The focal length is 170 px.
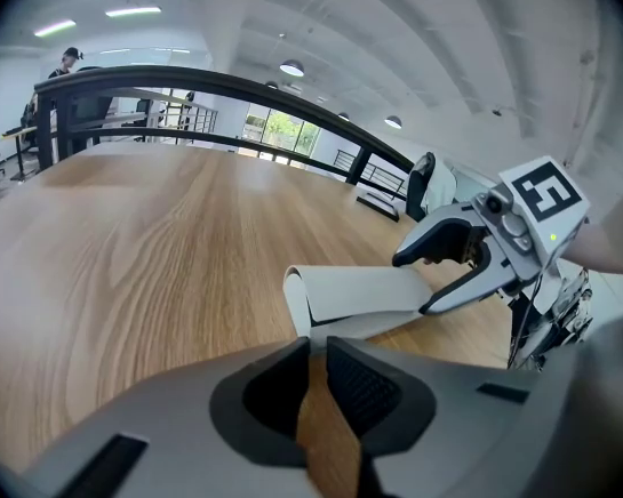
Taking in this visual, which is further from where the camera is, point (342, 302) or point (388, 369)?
point (342, 302)

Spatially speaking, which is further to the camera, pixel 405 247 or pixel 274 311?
pixel 405 247

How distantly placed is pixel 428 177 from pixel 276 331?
98.2 cm

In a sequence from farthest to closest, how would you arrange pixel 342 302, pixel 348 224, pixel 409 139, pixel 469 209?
pixel 409 139 → pixel 348 224 → pixel 469 209 → pixel 342 302

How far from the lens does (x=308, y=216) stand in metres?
0.299

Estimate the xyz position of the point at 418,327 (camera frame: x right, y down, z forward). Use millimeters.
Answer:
(120, 88, 164)

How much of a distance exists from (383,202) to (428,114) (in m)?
5.491

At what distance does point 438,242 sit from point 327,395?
0.642 feet

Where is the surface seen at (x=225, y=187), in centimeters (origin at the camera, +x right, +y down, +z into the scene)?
(-15.2, -10.9, 28.0)

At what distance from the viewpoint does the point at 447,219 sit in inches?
6.57

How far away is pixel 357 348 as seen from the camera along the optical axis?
0.274 feet

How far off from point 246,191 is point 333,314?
0.269 m

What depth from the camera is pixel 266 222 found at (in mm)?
236

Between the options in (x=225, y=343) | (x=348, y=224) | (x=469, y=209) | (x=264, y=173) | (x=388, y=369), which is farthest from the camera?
(x=264, y=173)

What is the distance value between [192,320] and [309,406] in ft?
0.312

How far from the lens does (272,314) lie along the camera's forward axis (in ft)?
0.424

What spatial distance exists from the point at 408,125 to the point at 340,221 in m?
5.965

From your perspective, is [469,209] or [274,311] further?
[469,209]

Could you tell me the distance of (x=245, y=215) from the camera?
9.10 inches

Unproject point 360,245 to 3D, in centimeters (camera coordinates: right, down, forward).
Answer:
(8.2, -0.7, 28.1)

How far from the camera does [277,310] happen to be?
0.134 meters

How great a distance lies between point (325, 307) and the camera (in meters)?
0.119

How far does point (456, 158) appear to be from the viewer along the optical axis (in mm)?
3483
